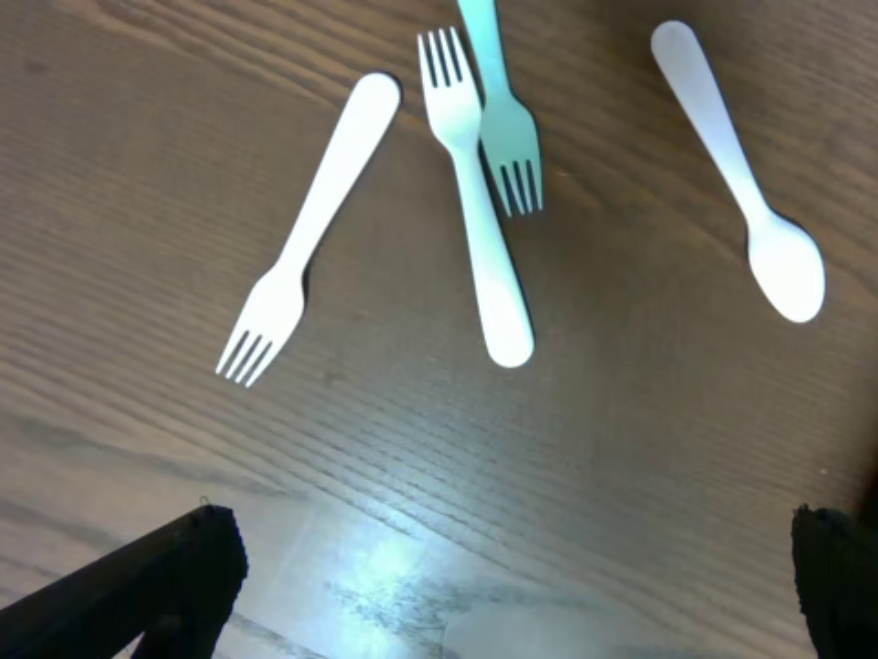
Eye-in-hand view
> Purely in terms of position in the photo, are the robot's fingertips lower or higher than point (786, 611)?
The robot's fingertips are higher in the photo.
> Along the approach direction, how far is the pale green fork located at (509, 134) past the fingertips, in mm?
Close to 224 millimeters.
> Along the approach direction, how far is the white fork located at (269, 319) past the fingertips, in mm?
Close to 186 millimeters.
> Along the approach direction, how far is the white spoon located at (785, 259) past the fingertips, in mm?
Close to 202 millimeters.
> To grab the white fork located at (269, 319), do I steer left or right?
left
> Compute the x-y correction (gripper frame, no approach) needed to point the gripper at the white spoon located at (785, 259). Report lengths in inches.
The in-plane displacement from the gripper axis to the white spoon located at (785, 259) amounts to 5 inches to the right and 1 inch down.
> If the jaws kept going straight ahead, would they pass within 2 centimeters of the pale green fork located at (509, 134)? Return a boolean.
False
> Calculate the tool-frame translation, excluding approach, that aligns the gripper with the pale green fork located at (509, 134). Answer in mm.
The gripper should go 1 millimeter to the left and 31 millimeters up.
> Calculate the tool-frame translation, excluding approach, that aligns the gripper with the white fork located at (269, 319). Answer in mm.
To line the gripper up with the white fork located at (269, 319) in its own frame, it should move 115 millimeters to the left and 48 millimeters down.
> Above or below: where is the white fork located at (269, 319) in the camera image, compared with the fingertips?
The white fork located at (269, 319) appears above the fingertips in the camera image.
